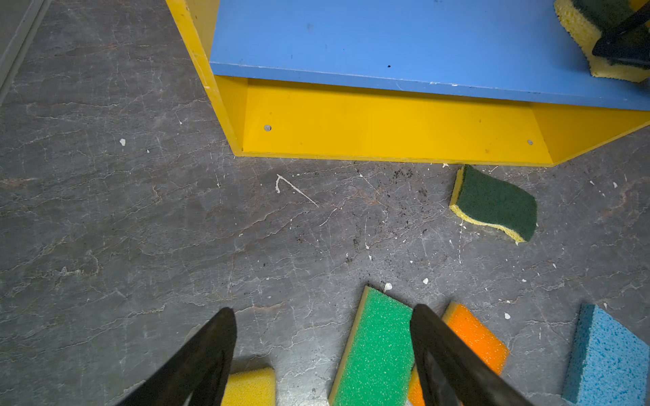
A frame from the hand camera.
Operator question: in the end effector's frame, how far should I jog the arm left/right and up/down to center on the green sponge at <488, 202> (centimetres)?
23.0 centimeters to the right, 6.4 centimeters down
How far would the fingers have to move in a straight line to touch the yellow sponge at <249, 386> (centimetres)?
17.9 centimeters
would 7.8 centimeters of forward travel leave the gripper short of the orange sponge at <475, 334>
yep
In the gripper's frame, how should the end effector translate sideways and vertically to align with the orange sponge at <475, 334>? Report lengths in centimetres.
17.2 centimeters to the right, 16.1 centimeters down
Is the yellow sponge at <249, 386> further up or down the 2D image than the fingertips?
down
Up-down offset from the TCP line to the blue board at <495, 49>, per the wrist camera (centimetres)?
10.6 centimeters up
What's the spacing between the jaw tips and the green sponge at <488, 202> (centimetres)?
31.8 centimeters
